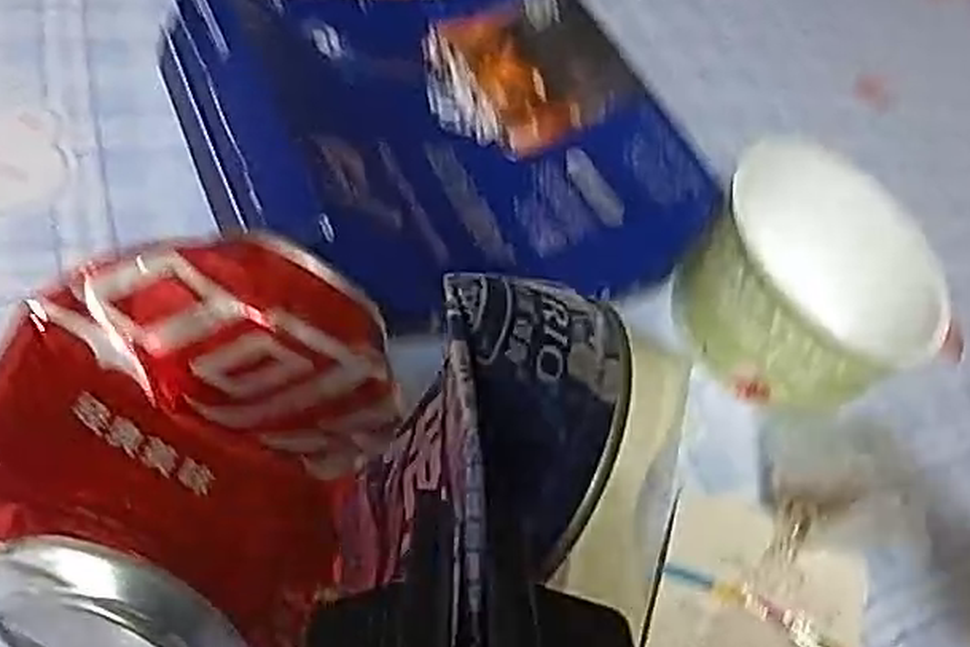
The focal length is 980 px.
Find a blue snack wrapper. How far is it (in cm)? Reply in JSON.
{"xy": [408, 136], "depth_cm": 30.6}
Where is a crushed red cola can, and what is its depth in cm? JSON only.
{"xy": [169, 416], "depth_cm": 18.9}
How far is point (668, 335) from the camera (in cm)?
31.6
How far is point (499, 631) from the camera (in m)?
0.085
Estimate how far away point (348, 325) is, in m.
0.209
